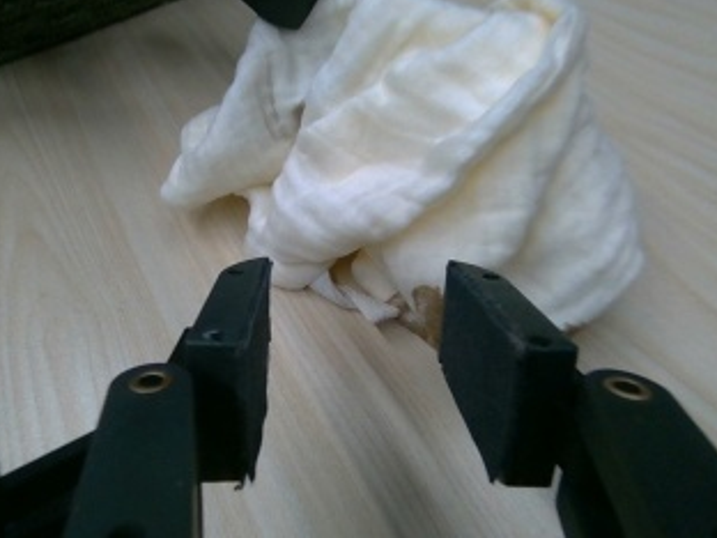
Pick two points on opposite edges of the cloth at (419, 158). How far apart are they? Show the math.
Physical size ≈ 14.6 cm
Opposite edges: (178, 158), (619, 158)
Apparent size = 619 - 178 = 441 px
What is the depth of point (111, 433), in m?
0.059
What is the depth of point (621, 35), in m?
0.230
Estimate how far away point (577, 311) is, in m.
0.145
